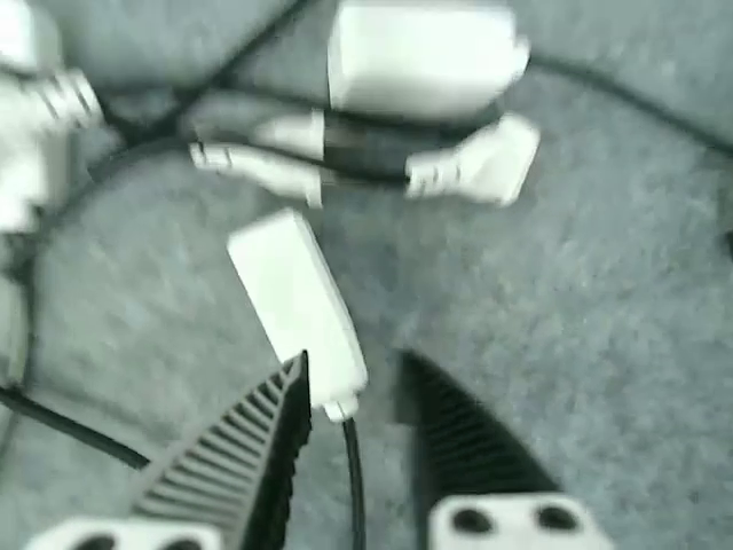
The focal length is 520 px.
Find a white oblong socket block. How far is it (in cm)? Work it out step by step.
Pixel: (299, 301)
Opposite edges: (266, 336), (343, 299)
Size in pixels = sqrt((343 - 266)^2 + (336 - 299)^2) = 85 px
True size: about 2.2 cm
Distance = focal length * true size / size in pixels = 520 * 2.2 / 85 = 13.5 cm
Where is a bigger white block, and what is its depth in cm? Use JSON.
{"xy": [419, 59], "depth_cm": 13.0}
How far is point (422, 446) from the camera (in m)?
0.094
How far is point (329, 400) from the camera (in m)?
0.138
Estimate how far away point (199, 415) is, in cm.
14.6
